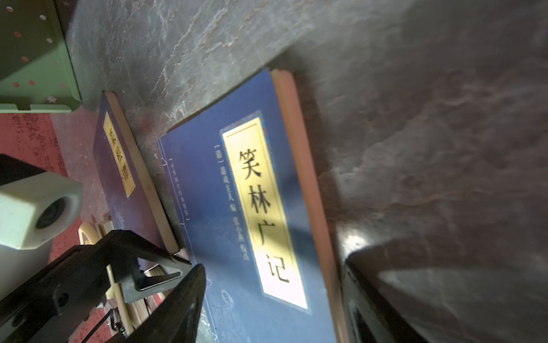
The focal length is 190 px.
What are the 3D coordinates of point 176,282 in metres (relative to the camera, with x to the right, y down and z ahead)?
(-0.092, 0.106, 0.188)

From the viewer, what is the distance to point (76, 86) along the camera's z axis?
0.973 feet

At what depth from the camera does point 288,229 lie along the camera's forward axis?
0.302 feet

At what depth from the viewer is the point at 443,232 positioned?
6.9 cm

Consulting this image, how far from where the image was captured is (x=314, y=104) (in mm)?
88

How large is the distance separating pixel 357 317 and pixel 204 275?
7.0cm

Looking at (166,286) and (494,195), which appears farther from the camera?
(166,286)

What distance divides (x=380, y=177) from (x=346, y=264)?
4.2 cm

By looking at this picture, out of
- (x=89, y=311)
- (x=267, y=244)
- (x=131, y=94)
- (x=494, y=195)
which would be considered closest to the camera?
(x=494, y=195)

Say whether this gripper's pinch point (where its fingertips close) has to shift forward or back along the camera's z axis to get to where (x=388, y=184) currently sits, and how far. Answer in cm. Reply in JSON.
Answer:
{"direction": "back", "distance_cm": 1.8}

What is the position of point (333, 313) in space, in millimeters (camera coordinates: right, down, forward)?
(29, 64, 89)

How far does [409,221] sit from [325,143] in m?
0.044

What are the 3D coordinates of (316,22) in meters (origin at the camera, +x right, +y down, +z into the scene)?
(0.019, -0.057, 0.080)

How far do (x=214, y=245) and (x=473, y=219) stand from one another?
13.6 centimetres

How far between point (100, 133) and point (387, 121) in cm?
31.8

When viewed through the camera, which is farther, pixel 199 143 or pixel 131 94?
pixel 131 94

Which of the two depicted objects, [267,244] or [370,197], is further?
[267,244]

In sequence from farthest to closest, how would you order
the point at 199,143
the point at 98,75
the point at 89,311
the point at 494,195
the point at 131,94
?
the point at 98,75 > the point at 131,94 > the point at 89,311 > the point at 199,143 > the point at 494,195

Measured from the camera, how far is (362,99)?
0.076 m

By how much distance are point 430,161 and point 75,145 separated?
0.557 m

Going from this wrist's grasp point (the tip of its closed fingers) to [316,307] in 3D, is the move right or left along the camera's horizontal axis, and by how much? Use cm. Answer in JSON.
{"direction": "right", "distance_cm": 2.3}

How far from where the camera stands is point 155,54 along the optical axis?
156mm

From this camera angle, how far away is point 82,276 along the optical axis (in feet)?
0.483

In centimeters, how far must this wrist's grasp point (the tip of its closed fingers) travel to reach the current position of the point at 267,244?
1.4

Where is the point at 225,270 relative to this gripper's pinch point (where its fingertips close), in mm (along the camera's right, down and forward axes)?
(-31, 18, 41)

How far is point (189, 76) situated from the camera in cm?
13.7

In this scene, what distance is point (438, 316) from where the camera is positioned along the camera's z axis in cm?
7.6
